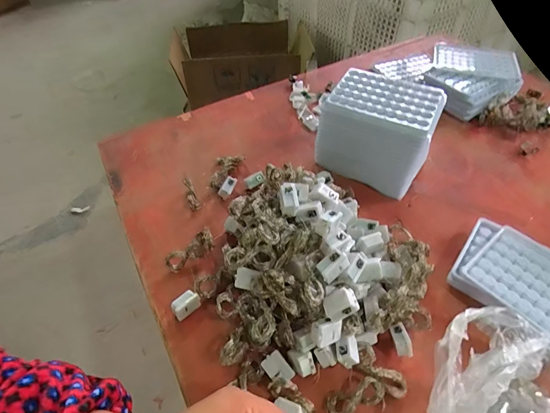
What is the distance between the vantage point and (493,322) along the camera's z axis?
29.4cm

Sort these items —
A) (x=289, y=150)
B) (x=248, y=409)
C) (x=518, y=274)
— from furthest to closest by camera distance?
(x=289, y=150)
(x=518, y=274)
(x=248, y=409)

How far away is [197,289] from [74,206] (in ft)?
3.093

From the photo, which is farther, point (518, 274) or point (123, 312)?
point (123, 312)

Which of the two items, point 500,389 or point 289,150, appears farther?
point 289,150

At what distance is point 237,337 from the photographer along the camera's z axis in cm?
32.3

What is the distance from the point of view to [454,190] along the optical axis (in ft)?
1.505

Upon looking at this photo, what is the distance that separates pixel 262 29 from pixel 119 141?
3.299 ft

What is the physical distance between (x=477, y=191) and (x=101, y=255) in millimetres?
896

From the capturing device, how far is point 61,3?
1.800 m

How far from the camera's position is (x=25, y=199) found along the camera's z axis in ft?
3.569

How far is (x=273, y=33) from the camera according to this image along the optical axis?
135.9 cm

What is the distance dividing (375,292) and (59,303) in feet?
2.936

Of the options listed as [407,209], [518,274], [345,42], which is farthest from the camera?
[345,42]

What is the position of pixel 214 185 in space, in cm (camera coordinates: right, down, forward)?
(-7.8, -2.7, 45.4)

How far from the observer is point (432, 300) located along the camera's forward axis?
36.6 cm

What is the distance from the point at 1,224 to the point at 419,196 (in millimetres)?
1182

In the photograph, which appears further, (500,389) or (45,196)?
(45,196)

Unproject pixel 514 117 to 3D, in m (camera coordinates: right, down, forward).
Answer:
(0.354, -0.131, 0.520)

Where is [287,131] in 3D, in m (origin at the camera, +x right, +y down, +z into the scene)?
(0.019, -0.115, 0.543)

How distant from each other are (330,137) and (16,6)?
6.774ft

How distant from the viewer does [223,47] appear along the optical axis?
132.4cm

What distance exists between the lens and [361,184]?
473 millimetres
